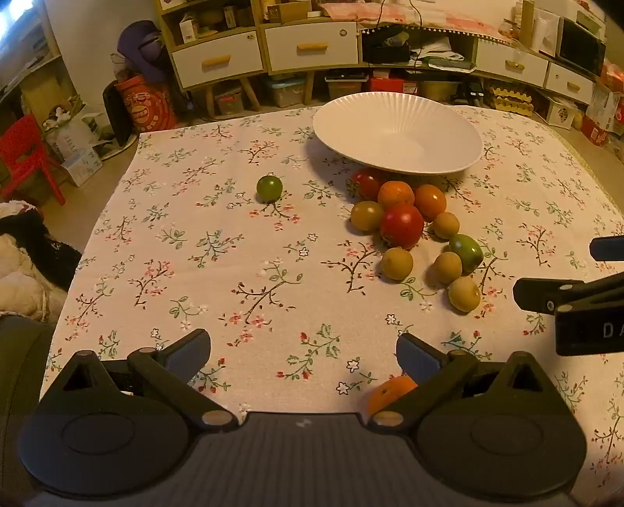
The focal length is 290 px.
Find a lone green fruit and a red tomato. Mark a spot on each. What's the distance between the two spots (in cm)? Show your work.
Lone green fruit: at (269, 188), depth ~ 29.3 cm
Red tomato: at (401, 226), depth ~ 23.0 cm
Gap across the image ~ 12.6 cm
Depth gap = 29.3 - 23.0 = 6.3 cm
Total distance = sqrt(gap across the image**2 + depth gap**2) = sqrt(12.6**2 + 6.3**2) = 14.1 cm
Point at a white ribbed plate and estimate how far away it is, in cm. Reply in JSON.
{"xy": [397, 132], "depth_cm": 35.1}
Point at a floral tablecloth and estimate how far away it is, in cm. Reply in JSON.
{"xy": [233, 254], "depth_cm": 26.7}
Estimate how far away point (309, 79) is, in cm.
105.3
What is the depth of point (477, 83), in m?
0.943
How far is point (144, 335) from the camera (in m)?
0.227
